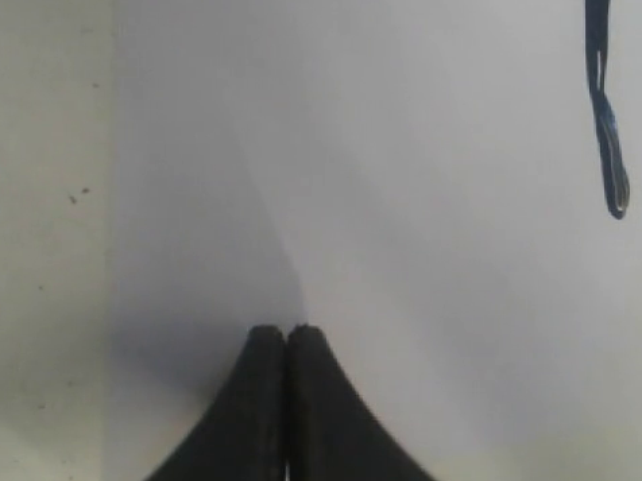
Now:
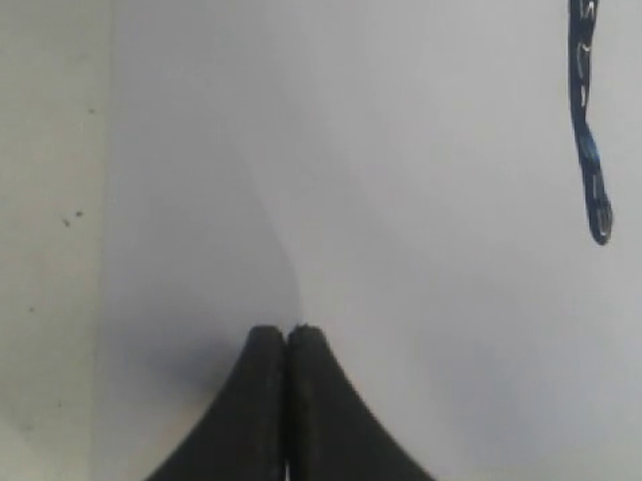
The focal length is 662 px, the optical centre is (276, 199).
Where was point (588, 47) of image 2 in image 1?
[605, 16]
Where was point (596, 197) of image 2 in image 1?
[614, 171]
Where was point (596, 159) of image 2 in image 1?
[614, 132]
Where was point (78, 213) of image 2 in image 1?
[85, 190]
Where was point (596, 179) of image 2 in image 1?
[614, 153]
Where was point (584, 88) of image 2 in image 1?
[601, 59]
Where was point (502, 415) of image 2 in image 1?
[519, 395]
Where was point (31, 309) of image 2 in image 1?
[39, 290]
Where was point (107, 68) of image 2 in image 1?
[111, 41]
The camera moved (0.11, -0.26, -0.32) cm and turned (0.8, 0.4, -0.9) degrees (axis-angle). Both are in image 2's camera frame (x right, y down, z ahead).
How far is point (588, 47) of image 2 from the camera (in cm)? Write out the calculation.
Match in image 1: (605, 16)
Lens distortion: small
Corrected for the turn = (605, 16) rotated by (-0.8, -0.4, 0.9) degrees = (601, 32)
Shift in y = 32 − 47 = -15 px
Pixels from centre = 32 − 199 = -167 px
Depth = (focal length × move down − pixels from centre × move ahead) ÷ shift = (662 × (-0.26) − (-167) × (-0.32)) ÷ (-15) = (-172.12 − 53.44) ÷ (-15) = -225.56 ÷ (-15) = 15.0 cm
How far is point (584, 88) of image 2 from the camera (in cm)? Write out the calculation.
Match in image 1: (601, 59)
Lens distortion: small
Corrected for the turn = (601, 59) rotated by (-0.8, -0.4, 0.9) degrees = (596, 74)
Shift in y = 74 − 88 = -14 px
Pixels from centre = 74 − 199 = -125 px
Depth = (focal length × move down − pixels from centre × move ahead) ÷ shift = (662 × (-0.26) − (-125) × (-0.32)) ÷ (-14) = (-172.12 − 40) ÷ (-14) = -212.12 ÷ (-14) = 15.2 cm
